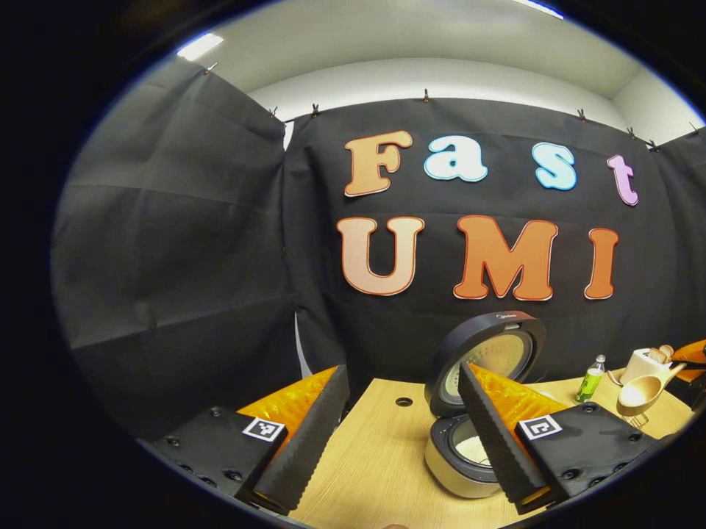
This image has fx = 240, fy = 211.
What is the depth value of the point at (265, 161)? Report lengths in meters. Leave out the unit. 0.888
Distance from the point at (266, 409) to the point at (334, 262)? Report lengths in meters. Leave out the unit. 0.873
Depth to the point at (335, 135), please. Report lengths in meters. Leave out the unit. 0.913
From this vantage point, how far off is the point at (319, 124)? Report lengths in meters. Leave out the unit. 0.951
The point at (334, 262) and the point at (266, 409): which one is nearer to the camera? point at (266, 409)
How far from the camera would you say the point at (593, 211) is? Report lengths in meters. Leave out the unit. 0.496
